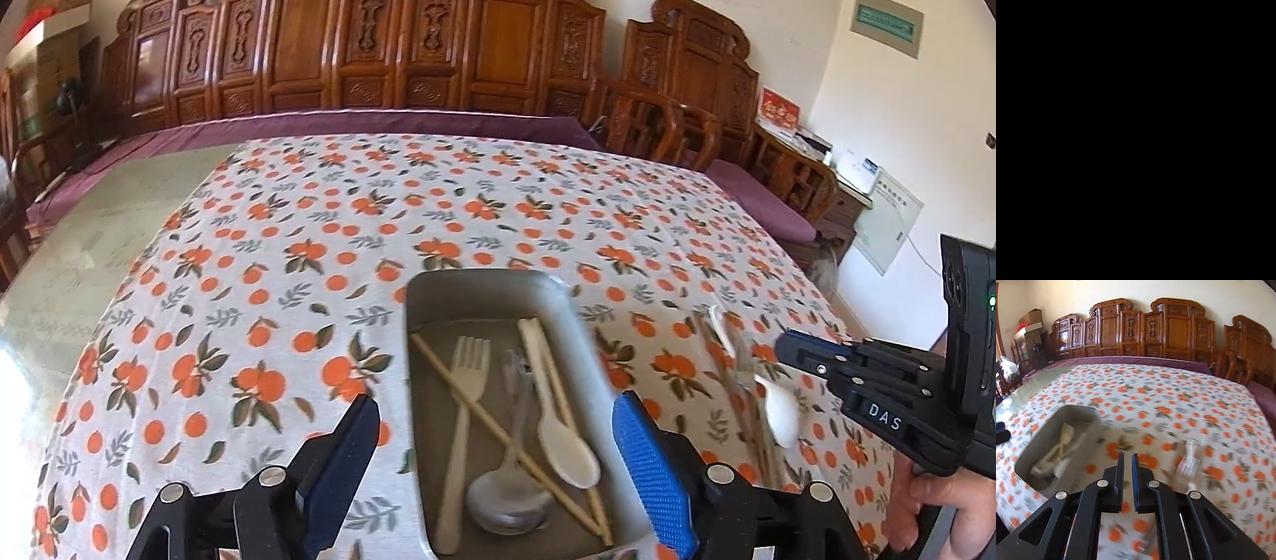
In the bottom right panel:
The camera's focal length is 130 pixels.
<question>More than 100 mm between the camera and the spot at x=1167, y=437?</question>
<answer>yes</answer>
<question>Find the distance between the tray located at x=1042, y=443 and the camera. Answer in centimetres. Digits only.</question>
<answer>24.3</answer>
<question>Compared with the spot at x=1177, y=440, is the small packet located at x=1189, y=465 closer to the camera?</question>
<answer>yes</answer>
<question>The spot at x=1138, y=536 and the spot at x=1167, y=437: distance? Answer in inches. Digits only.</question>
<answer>8.1</answer>
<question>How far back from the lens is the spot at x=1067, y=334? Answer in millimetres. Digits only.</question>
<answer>1312</answer>
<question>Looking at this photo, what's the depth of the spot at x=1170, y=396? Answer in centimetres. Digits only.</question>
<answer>41.2</answer>
